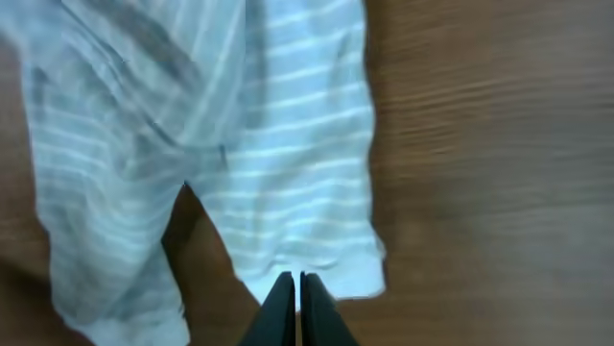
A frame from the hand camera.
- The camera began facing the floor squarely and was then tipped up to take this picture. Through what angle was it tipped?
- approximately 24°
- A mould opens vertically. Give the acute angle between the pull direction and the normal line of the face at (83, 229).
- approximately 20°
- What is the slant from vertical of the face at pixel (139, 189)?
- approximately 71°
